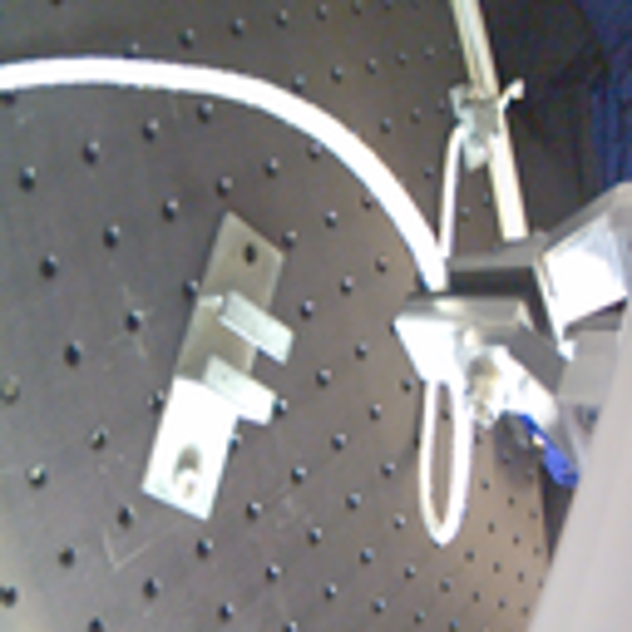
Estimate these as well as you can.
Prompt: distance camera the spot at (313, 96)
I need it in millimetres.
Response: ~238 millimetres

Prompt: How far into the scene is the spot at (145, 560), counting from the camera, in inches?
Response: ~7.4 inches

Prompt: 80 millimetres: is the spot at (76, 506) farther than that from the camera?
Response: Yes

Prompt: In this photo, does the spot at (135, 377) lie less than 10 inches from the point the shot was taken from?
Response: Yes

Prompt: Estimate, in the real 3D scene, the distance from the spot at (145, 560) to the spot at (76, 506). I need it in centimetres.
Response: ~3.2 centimetres

